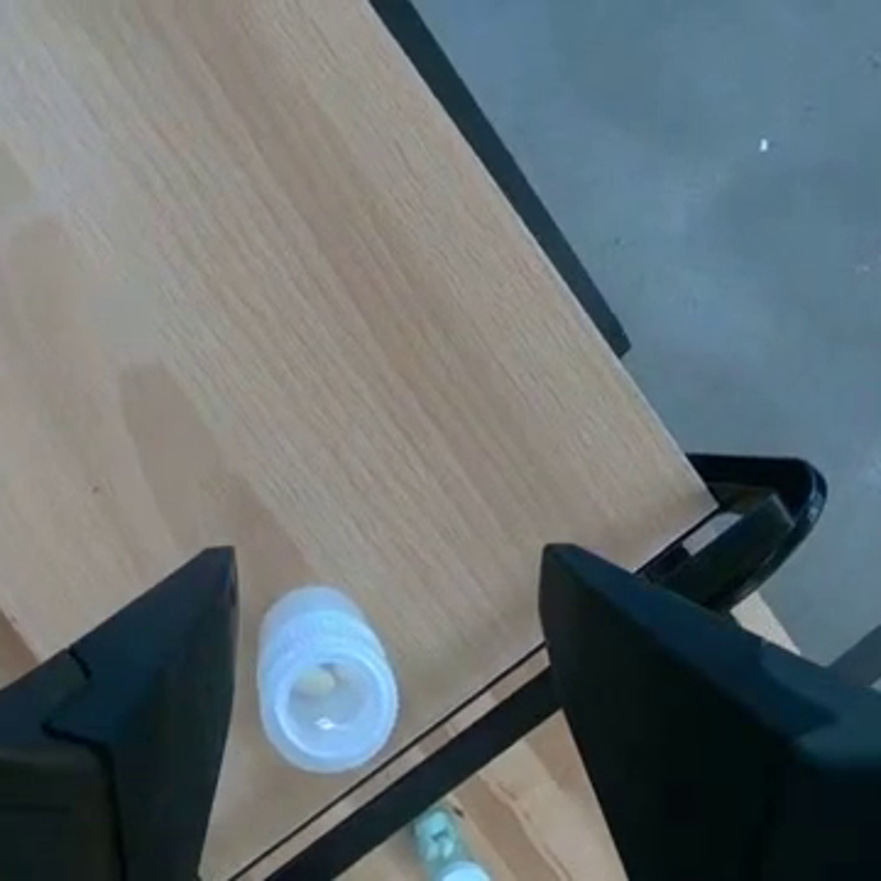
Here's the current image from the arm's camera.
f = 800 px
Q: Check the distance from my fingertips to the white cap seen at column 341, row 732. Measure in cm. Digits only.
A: 9.0
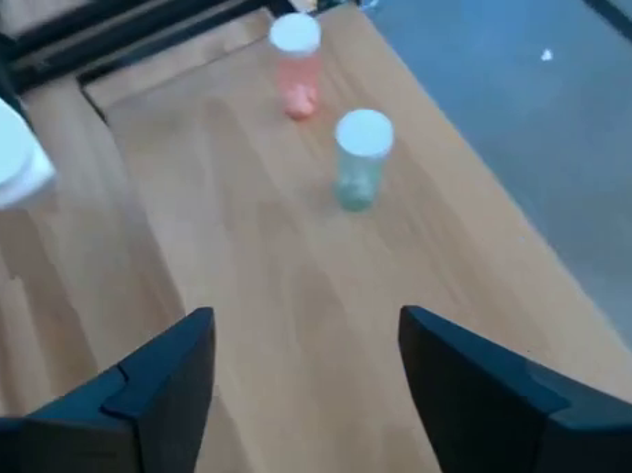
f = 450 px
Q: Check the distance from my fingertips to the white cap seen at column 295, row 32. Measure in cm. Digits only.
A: 18.5
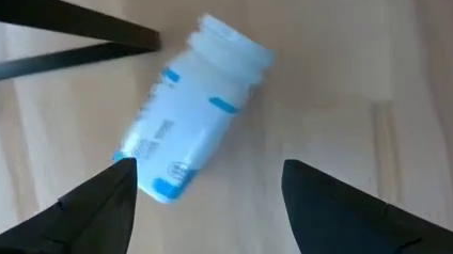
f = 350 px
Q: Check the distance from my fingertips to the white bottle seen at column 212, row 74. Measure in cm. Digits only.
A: 5.3
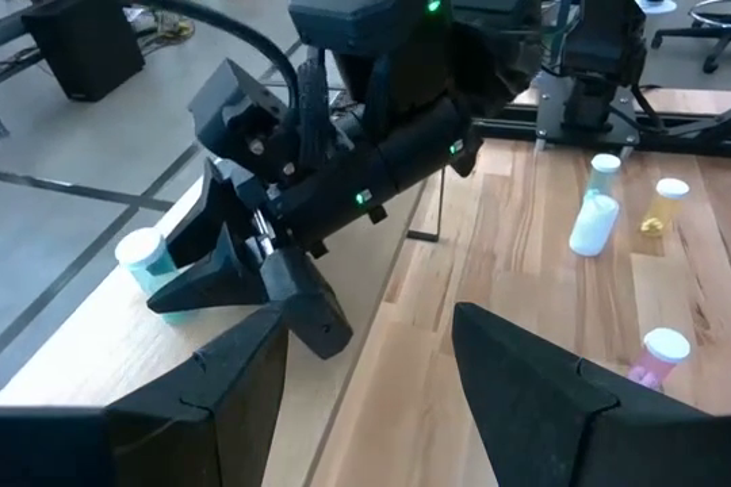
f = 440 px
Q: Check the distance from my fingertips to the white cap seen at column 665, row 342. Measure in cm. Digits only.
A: 32.0
